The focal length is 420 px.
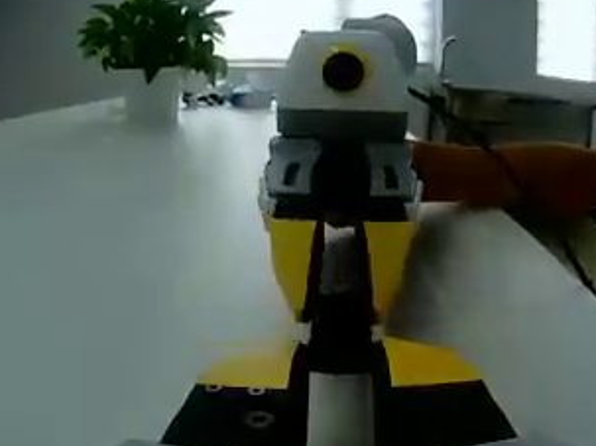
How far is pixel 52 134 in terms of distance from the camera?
73.5 centimetres

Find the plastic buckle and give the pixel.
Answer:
(343, 315)

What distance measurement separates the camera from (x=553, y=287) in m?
0.225

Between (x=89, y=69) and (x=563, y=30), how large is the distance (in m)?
2.879

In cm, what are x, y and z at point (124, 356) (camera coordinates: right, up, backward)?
(-7.9, -6.4, -17.4)

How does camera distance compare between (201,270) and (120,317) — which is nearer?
(120,317)

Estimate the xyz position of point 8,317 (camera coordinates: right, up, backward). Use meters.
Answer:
(-0.157, -0.059, -0.184)

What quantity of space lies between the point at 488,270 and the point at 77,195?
37.7 cm

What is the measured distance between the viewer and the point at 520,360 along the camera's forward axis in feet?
0.557

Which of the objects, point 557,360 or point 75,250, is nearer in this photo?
point 557,360

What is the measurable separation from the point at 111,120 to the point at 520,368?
3.190ft

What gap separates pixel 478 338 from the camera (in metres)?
0.190

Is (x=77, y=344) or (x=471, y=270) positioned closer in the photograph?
(x=77, y=344)

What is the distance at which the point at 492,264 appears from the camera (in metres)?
0.263

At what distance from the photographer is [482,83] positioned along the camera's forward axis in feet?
6.832

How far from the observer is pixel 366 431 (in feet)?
0.472

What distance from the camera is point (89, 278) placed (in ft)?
0.780

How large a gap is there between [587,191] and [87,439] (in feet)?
1.371
